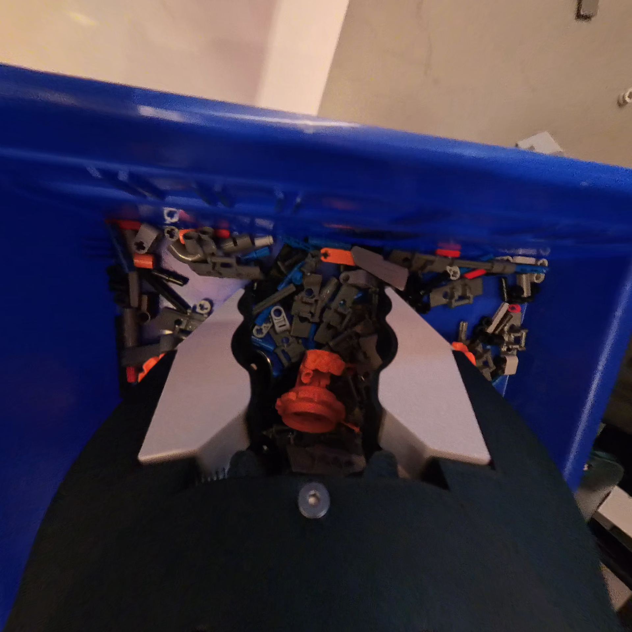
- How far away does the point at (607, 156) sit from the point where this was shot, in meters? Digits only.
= 0.177
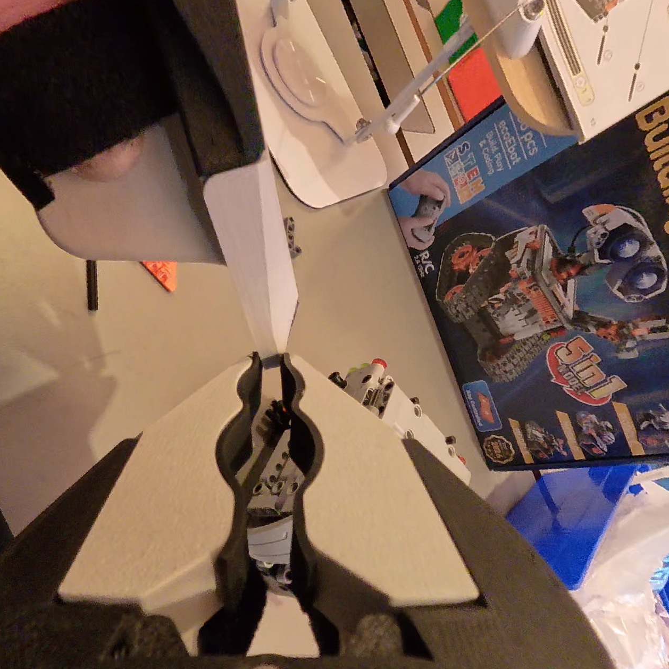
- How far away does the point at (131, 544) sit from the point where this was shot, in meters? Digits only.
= 0.061
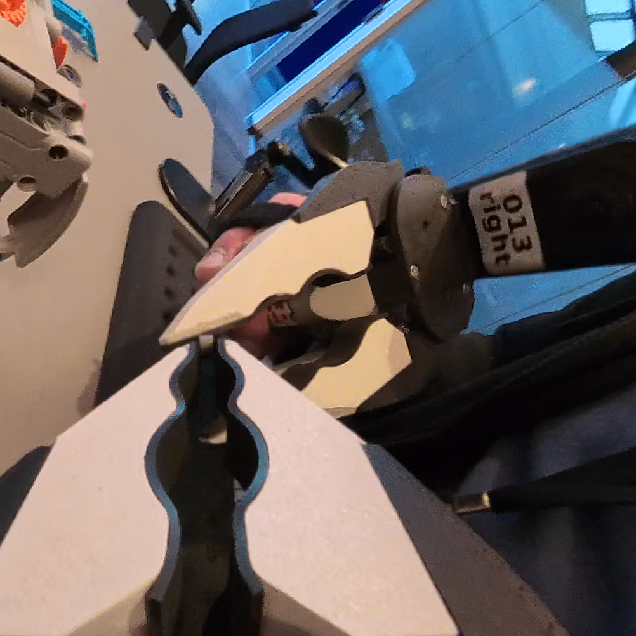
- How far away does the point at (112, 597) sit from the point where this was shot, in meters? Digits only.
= 0.058
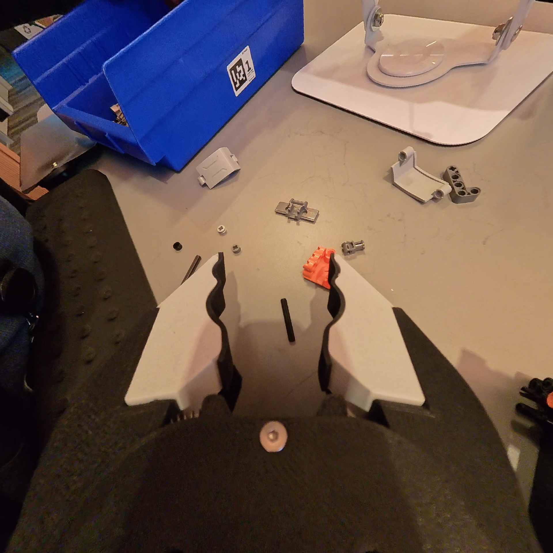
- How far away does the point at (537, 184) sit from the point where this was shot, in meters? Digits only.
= 0.166
